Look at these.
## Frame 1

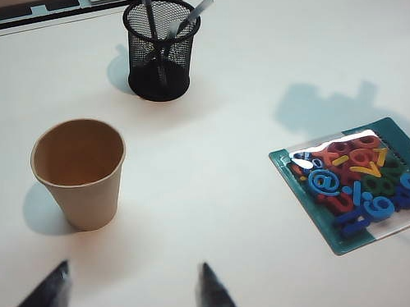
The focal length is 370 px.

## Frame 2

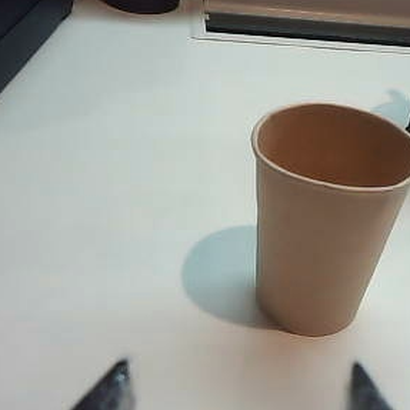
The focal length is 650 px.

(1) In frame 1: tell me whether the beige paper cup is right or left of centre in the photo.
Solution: left
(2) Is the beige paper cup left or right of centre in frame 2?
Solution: right
